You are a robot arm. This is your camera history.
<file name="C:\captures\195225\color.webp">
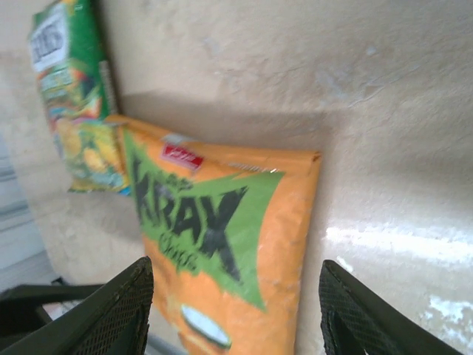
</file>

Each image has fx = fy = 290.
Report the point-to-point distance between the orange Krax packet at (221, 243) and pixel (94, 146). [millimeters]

approximately 137 mm

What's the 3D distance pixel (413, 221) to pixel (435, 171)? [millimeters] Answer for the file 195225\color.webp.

approximately 23 mm

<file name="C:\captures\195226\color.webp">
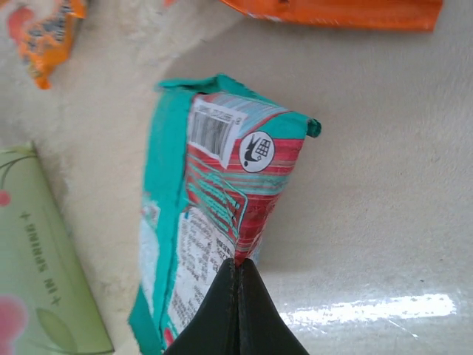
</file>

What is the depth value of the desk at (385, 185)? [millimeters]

approximately 140 mm

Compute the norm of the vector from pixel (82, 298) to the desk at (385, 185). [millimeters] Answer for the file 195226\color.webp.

approximately 252 mm

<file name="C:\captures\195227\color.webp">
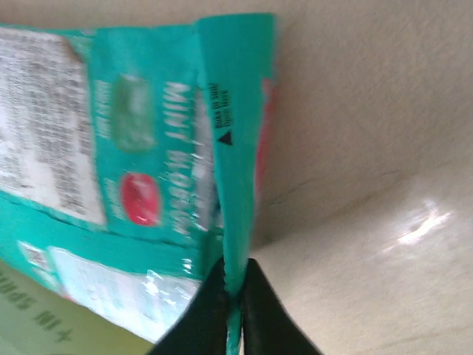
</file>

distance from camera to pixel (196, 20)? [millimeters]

approximately 70 mm

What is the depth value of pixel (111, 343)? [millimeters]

approximately 160 mm

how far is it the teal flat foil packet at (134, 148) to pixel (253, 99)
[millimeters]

approximately 33 mm

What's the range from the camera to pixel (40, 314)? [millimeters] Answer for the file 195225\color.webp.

approximately 198 mm

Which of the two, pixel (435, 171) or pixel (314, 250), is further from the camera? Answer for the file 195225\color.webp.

pixel (314, 250)

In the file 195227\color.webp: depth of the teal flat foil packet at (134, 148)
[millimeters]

approximately 75 mm

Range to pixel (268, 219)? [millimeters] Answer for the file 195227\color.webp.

approximately 93 mm

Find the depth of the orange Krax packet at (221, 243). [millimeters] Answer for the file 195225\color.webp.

approximately 151 mm

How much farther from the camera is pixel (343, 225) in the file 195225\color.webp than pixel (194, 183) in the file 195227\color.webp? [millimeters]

64 mm

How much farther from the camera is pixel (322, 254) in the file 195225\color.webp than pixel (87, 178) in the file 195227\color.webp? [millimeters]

66 mm

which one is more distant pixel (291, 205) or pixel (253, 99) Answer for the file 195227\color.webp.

pixel (291, 205)

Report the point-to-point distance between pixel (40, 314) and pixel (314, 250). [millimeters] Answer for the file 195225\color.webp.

approximately 189 mm

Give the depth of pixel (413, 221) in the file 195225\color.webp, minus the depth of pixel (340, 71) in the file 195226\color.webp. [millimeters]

-24 mm

